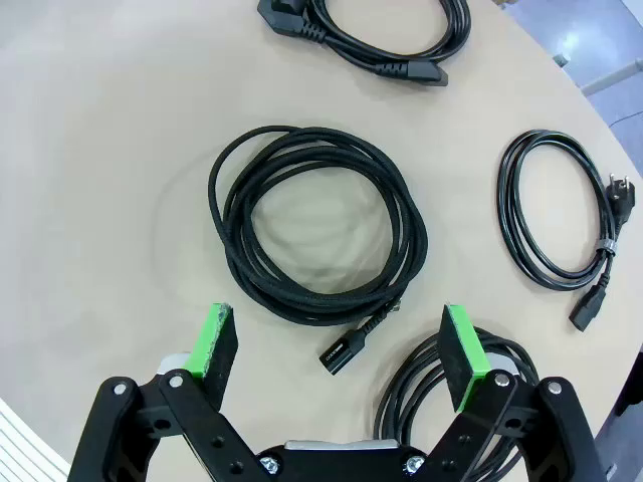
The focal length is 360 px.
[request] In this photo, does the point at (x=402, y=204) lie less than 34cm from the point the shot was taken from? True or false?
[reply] True.
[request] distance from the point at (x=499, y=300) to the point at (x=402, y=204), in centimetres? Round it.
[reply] Approx. 12cm.
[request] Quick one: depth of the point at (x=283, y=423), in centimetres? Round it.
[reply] Approx. 24cm.
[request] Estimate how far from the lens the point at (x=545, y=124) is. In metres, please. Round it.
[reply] Approx. 0.29m.
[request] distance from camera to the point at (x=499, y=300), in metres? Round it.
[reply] Approx. 0.28m.
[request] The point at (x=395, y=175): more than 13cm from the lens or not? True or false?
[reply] True.
